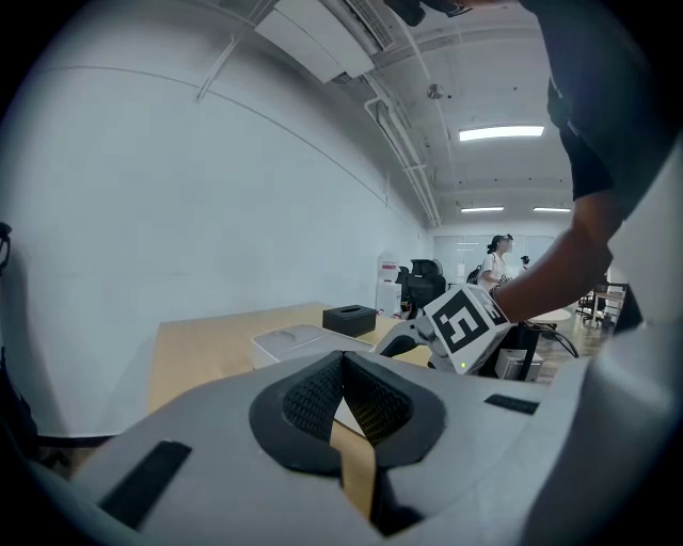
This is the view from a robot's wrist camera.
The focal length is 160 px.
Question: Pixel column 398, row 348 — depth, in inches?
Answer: 9.8 inches

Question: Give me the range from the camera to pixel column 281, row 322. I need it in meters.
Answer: 0.721 meters

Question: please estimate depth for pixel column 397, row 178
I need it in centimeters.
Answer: 283.9 centimeters

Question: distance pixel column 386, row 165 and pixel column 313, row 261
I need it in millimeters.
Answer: 2350 millimeters

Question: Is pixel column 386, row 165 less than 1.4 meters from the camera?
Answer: no

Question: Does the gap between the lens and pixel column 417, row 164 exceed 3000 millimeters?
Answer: no

